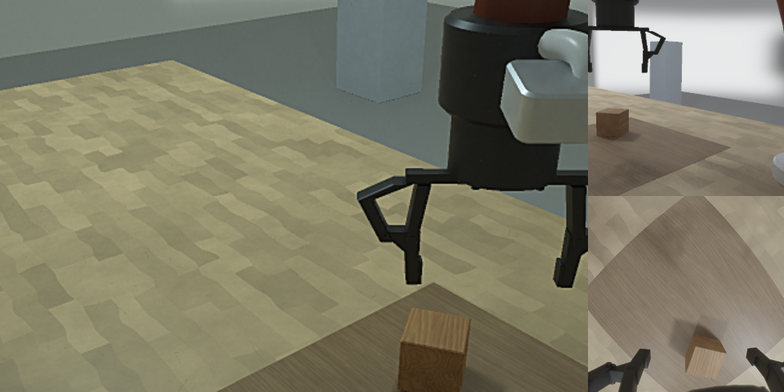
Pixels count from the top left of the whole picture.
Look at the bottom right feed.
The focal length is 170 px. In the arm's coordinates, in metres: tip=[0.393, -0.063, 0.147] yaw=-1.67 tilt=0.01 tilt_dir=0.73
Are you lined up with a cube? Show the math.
Cube: pixel (704, 356)
Spot straight below the gripper: (692, 317)
Gap right in the picture ≈ 0.016 m
Gap up in the picture ≈ -0.044 m
Picture right, in the arm's axes = (cos(yaw), sin(yaw)) = (cos(-1.67), sin(-1.67)) = (-0.099, -0.995)
Picture up, in the arm's axes = (-sin(yaw), cos(yaw)) = (0.995, -0.099)
Move = gap right × picture right + gap up × picture up = 0.016 × (-0.099, -0.995) + (-0.044) × (0.995, -0.099) = (-0.045, -0.012) m
Goal = tip + move = (0.393, -0.063) + (-0.045, -0.012) = (0.348, -0.075) m
Length of the move = √((-0.045)² + (-0.012)²) = 0.047 m
Lined up (within 0.02 m)? 0.047 ≥ 0.02, so no
